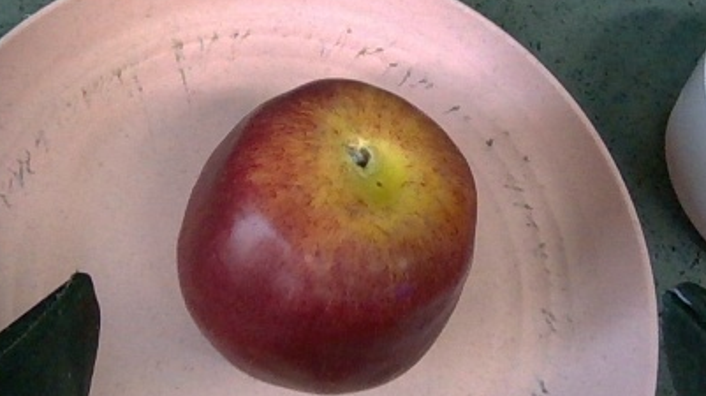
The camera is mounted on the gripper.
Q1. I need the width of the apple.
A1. Best guess: 7.1 centimeters.

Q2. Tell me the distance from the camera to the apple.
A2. About 15.5 centimeters from the camera.

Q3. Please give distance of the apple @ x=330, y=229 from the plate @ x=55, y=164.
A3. Estimated: 11.7 centimeters.

